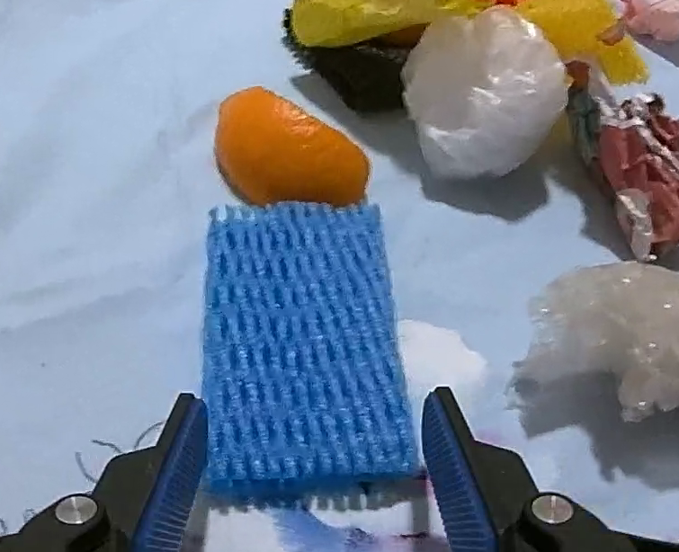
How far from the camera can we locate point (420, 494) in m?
0.133

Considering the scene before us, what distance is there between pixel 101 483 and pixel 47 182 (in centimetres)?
13.7

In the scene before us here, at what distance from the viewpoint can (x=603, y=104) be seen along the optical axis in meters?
0.185

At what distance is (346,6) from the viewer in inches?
7.73

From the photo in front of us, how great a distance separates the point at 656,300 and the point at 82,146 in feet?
0.657

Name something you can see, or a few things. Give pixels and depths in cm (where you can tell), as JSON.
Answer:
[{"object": "blue foam net", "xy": [304, 344]}, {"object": "counter", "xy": [43, 209], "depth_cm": 17.4}, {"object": "white plastic bag", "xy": [484, 93], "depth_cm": 17.9}, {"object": "crumpled red wrapper", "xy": [646, 173], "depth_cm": 17.3}, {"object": "orange peel", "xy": [290, 160], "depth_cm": 18.0}]

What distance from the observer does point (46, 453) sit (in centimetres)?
12.6

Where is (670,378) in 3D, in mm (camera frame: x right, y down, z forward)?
(81, 25, 117)

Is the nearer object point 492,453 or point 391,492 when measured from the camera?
point 492,453

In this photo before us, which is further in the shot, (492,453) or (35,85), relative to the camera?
(35,85)

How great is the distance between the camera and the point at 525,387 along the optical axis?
0.156m

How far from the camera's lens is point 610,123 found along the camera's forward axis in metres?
0.175

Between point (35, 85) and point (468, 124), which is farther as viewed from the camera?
point (35, 85)

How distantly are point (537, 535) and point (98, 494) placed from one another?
70 millimetres

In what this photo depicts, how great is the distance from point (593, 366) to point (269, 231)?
100 millimetres

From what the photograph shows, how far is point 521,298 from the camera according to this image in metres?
0.176

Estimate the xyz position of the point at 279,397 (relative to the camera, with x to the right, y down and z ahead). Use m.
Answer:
(-0.015, 0.030, 0.135)

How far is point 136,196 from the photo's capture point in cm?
18.3
